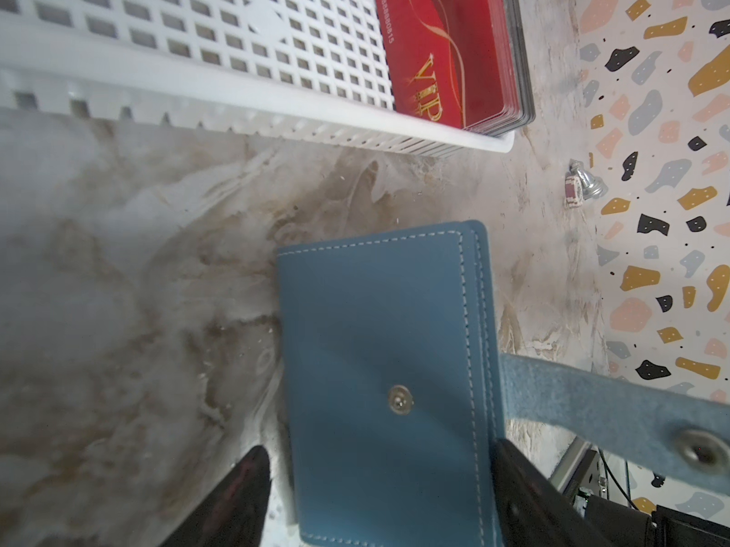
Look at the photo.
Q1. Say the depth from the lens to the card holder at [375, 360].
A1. 0.100 m

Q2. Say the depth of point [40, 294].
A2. 0.083 m

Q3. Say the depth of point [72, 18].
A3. 0.091 m

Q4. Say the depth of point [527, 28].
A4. 0.337 m

